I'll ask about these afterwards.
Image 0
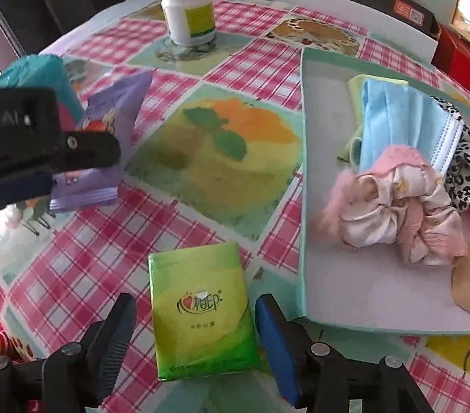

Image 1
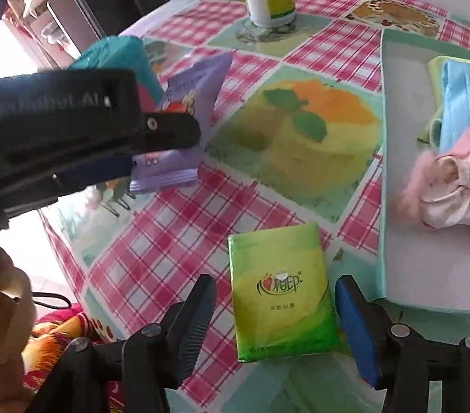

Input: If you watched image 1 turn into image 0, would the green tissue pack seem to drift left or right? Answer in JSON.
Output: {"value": "left"}
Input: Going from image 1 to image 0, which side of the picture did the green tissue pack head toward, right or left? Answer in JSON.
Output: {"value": "left"}
